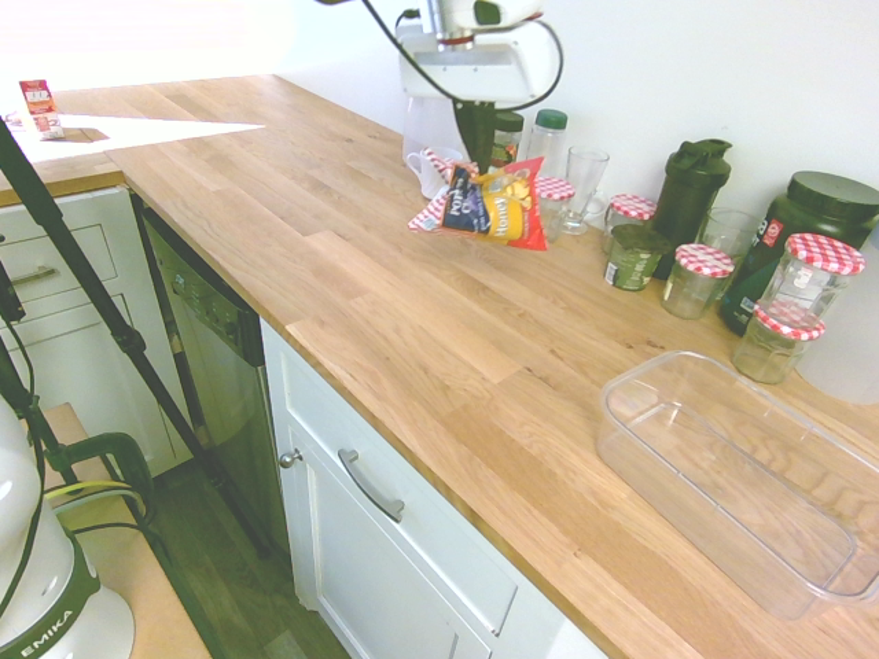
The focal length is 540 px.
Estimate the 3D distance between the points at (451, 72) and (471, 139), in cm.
8.2
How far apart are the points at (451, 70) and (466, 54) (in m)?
0.029
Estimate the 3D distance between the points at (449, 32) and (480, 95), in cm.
7.6
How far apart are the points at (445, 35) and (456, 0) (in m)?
0.035
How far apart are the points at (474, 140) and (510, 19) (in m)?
0.160
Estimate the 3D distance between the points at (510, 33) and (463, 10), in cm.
5.4
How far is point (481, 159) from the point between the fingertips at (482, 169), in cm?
2.4
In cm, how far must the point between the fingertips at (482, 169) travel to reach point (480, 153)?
3.1
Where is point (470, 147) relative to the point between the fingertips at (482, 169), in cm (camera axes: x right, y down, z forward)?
-1.8, -2.1, -2.4
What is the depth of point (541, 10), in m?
0.556
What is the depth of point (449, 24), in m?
0.560
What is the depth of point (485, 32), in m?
0.553
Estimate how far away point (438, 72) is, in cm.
63.4
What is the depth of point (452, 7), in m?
0.548
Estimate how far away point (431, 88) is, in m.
0.654
